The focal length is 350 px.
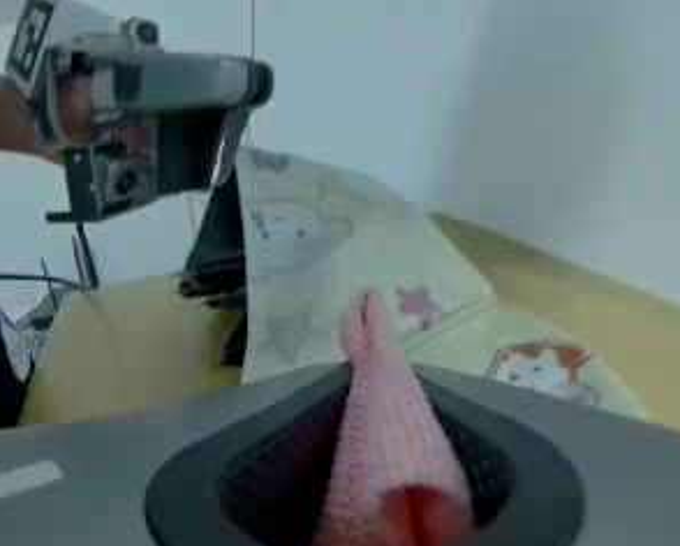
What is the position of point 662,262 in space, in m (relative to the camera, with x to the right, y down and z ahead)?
(0.359, 0.007, 0.304)

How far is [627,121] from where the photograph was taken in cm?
28.8

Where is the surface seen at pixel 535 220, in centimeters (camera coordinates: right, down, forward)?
(27.8, -6.6, 44.9)

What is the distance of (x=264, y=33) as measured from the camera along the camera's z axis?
3.276 feet

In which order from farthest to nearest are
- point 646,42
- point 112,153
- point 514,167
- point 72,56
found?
point 514,167 → point 646,42 → point 112,153 → point 72,56

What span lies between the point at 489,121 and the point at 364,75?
38.2 cm

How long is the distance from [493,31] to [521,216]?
0.921 feet

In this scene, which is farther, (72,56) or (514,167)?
(514,167)

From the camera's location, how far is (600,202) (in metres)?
0.353

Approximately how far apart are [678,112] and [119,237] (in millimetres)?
1372

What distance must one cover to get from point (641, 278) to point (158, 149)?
505mm

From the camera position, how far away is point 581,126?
0.340 meters

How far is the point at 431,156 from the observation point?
0.604m

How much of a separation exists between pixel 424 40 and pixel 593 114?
1.131 ft

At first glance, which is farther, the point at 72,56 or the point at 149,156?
the point at 149,156

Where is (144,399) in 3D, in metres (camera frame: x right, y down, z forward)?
(-0.155, 0.105, 0.266)

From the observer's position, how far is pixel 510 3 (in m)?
0.354

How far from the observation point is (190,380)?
0.286 m

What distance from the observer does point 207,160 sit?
0.226 m

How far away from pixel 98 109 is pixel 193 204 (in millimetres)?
1033

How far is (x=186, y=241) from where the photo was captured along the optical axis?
1185 mm

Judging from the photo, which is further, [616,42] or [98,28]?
[616,42]

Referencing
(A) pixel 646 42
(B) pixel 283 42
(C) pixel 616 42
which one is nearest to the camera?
(A) pixel 646 42
